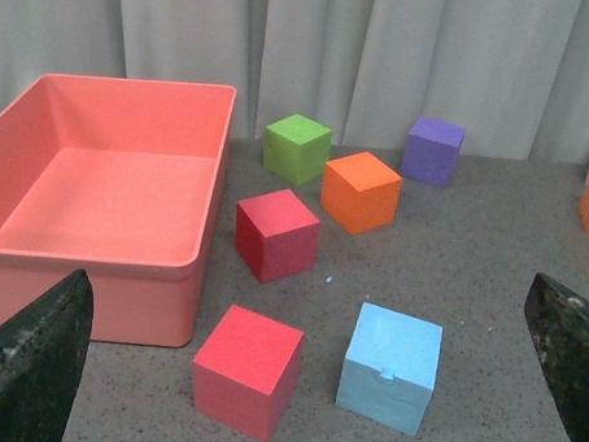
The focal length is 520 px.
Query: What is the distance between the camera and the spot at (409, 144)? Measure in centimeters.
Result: 66.8 centimeters
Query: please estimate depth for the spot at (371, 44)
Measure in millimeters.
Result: 659 millimeters
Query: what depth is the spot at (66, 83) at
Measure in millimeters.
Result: 617 millimeters
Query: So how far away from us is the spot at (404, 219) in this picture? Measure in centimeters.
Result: 61.0 centimeters
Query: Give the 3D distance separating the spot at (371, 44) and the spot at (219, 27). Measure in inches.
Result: 7.7 inches
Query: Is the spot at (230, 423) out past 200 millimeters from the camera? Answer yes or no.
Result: Yes
